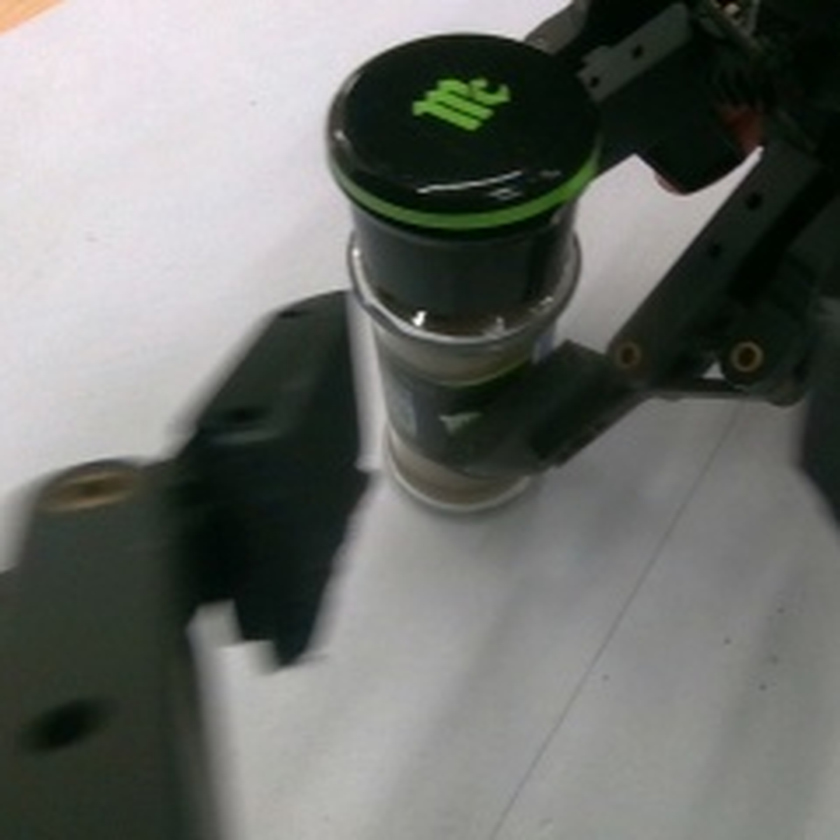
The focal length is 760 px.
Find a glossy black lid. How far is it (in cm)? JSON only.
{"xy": [463, 124], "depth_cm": 11.1}
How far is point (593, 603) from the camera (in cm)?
18.6
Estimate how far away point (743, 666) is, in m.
0.181
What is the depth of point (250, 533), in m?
0.080
